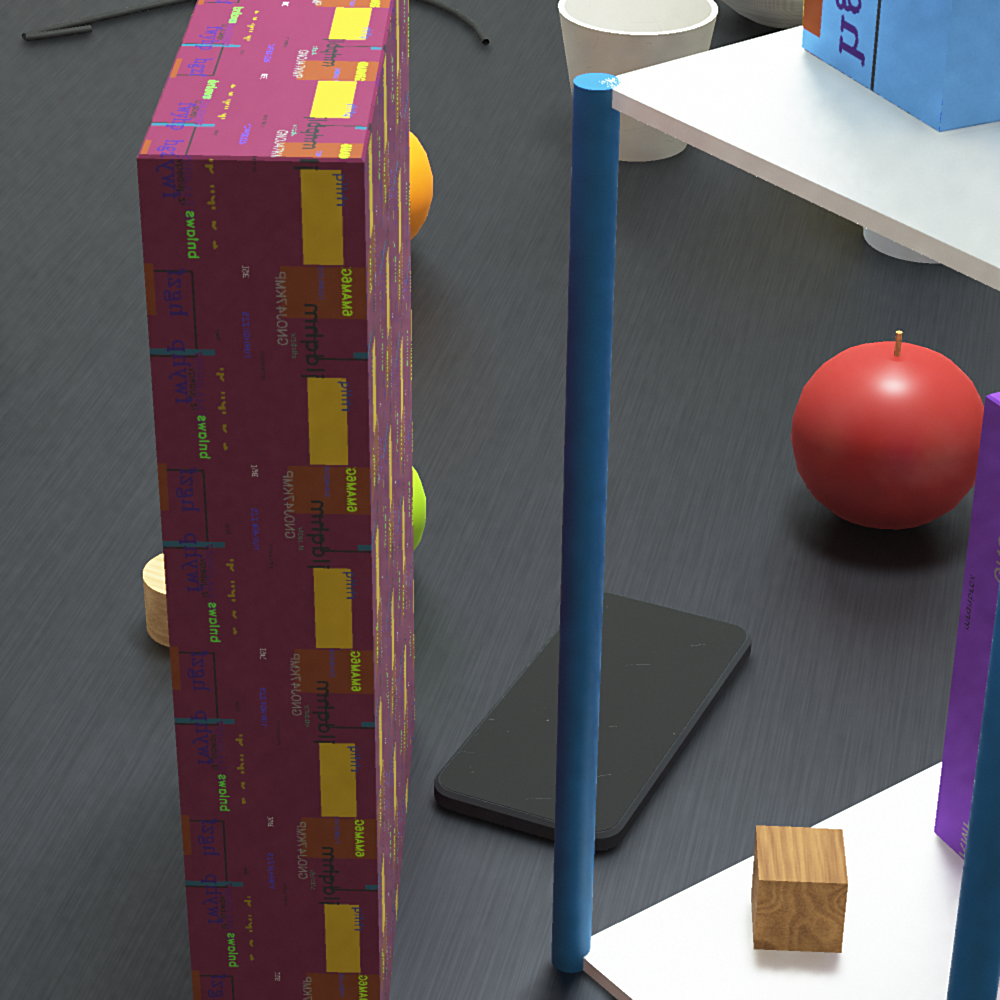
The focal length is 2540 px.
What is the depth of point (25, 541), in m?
1.021
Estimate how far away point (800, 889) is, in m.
0.787
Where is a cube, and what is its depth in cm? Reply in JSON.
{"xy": [799, 889], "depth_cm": 78.7}
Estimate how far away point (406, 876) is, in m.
0.839
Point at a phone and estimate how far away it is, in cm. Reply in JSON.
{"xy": [637, 721], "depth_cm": 90.2}
